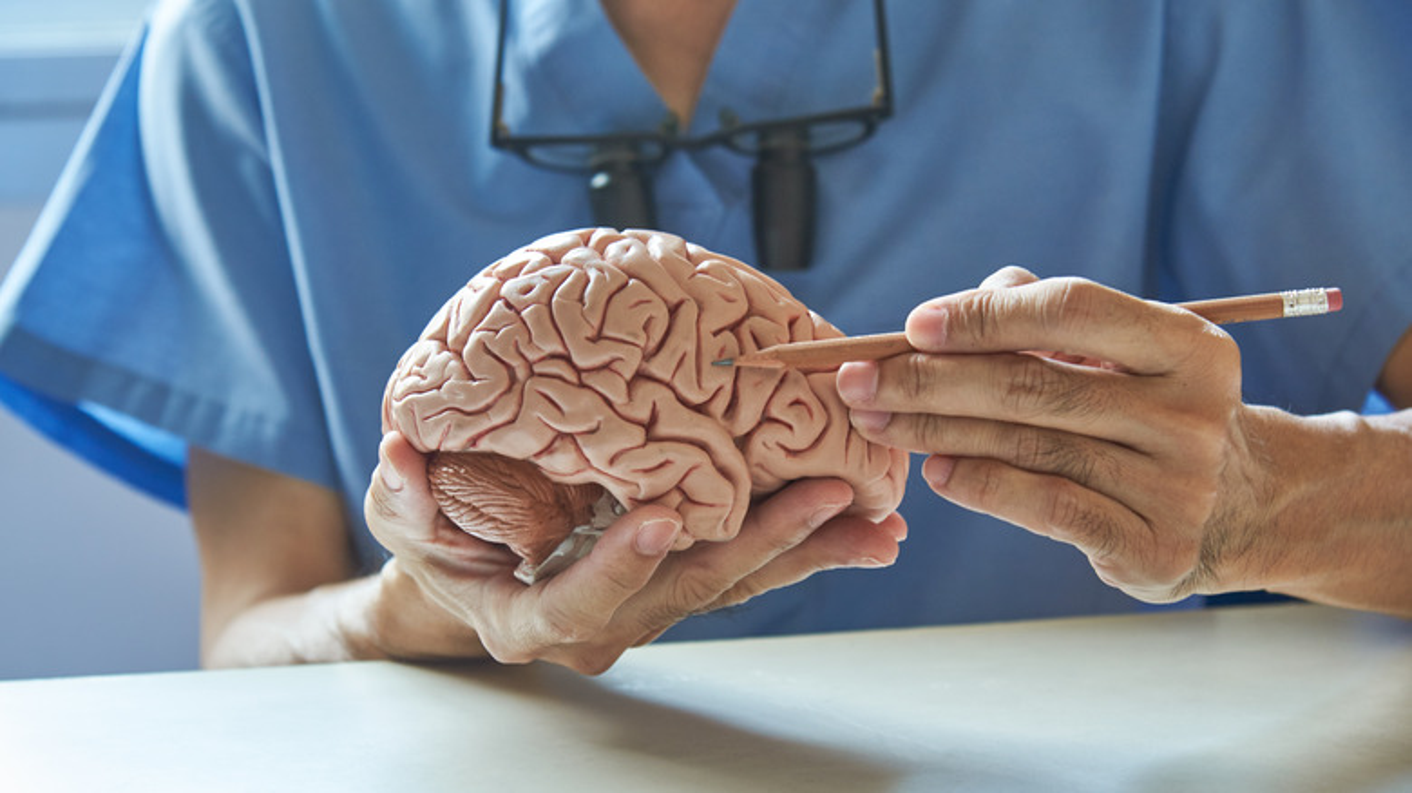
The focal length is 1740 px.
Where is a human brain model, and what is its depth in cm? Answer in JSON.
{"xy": [621, 395], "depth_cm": 49.6}
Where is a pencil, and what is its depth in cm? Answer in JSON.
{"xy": [896, 343], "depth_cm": 48.1}
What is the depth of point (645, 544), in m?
0.49
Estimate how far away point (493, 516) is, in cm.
50.2
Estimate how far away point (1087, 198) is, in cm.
74.2
